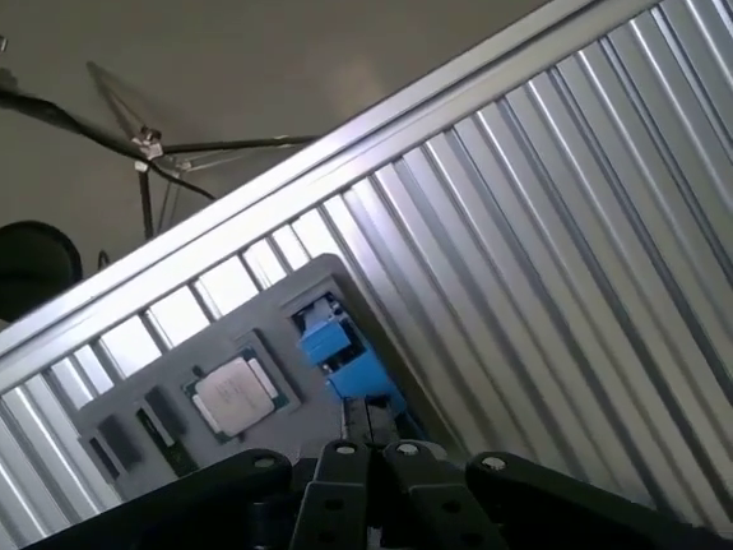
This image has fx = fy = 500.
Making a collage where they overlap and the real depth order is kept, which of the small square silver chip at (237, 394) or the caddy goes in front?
The caddy
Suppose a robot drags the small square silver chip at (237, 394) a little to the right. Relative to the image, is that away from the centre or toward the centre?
Toward the centre
